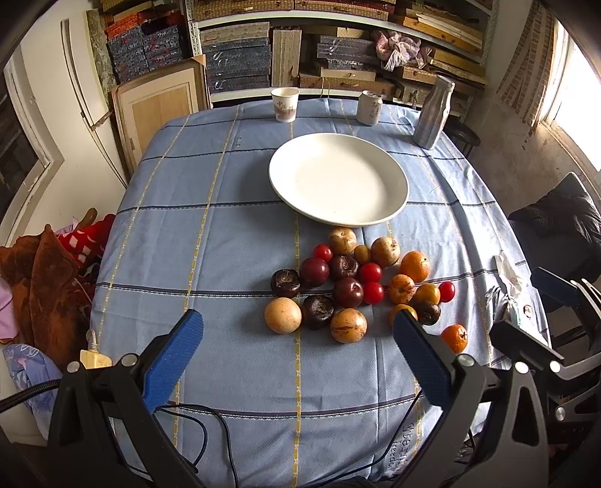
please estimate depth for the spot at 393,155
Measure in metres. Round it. Approximately 0.48 metres.
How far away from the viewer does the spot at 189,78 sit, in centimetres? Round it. Approximately 93 centimetres.
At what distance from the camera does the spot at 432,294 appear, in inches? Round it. Approximately 11 inches.
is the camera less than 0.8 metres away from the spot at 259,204 Yep.
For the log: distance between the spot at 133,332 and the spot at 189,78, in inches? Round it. Approximately 52 inches.
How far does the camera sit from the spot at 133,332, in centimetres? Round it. Approximately 26 centimetres.
